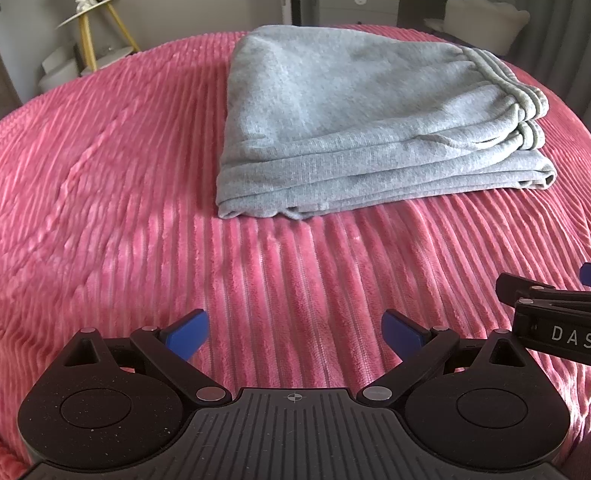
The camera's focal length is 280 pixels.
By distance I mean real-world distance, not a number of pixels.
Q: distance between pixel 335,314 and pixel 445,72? 28.0 centimeters.
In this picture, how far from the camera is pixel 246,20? 143.9 centimeters.
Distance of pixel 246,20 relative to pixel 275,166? 188.5 centimeters.
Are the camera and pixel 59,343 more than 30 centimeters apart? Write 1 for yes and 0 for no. 0
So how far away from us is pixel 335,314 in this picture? 17.3 centimeters.
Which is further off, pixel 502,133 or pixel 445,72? Pixel 445,72.
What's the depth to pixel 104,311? 16.9 centimeters.
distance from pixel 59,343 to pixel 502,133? 40.2 centimeters.
